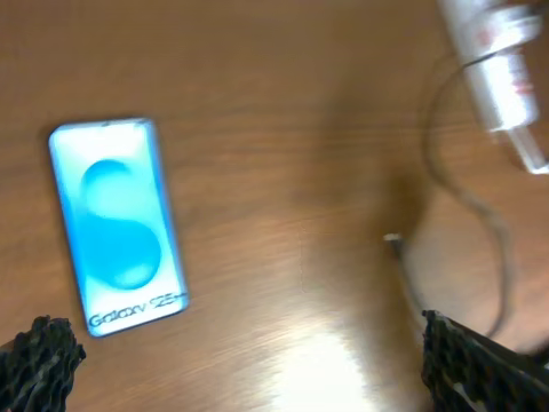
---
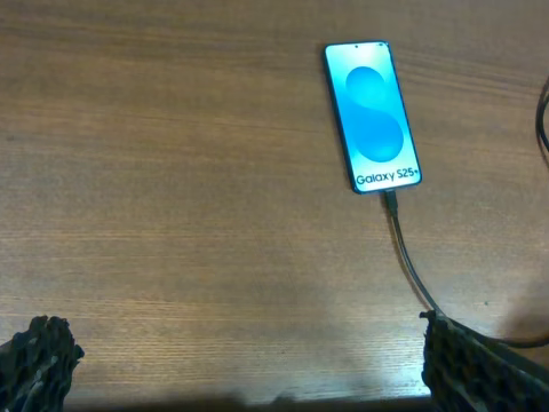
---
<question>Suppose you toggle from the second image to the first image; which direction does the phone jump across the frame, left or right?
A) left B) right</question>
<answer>A) left</answer>
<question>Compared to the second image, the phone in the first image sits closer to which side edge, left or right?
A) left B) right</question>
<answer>A) left</answer>
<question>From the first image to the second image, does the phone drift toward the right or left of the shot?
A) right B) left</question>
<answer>A) right</answer>
